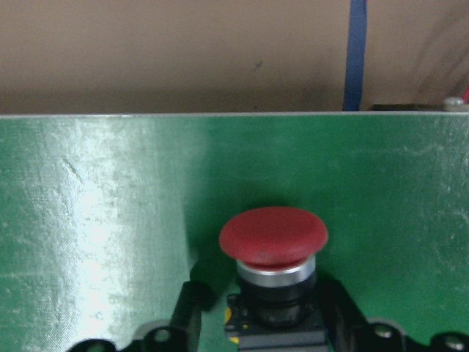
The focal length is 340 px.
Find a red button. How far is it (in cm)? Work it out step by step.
Position in the image: (272, 237)
Edge pixels: (220, 238), (327, 238)
Span in pixels = 327 − 220 = 107 px
Actual span ≈ 3.9 cm
Depth = focal length × actual span ÷ span in pixels = 340 × 3.9 ÷ 107 = 12.4 cm
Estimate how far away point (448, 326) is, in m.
0.154
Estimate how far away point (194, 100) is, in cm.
20.3
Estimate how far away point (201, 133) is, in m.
0.138
